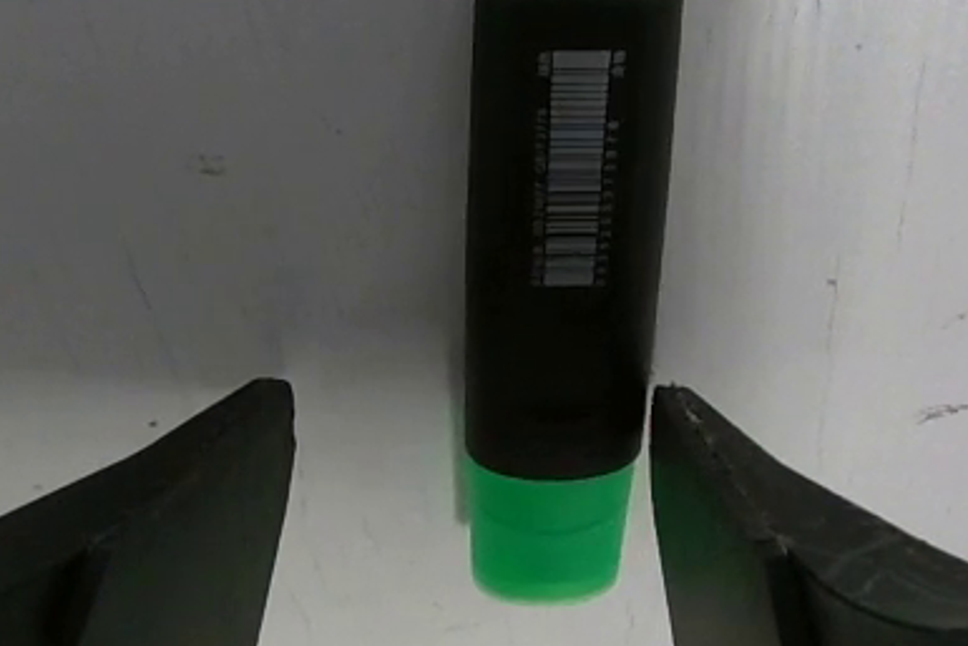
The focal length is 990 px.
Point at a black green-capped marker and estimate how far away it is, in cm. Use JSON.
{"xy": [574, 69], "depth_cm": 11.3}
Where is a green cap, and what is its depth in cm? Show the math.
Position in the image: (546, 536)
Edges: (470, 529), (621, 536)
Apparent size = sqrt((621 - 470)^2 + (536 - 529)^2) = 151 px
True size ≈ 2.4 cm
Distance from the camera = focal length * true size / apparent size = 990 * 2.4 / 151 = 15.7 cm
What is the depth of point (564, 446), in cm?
14.5
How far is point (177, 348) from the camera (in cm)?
15.0
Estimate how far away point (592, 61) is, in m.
0.113
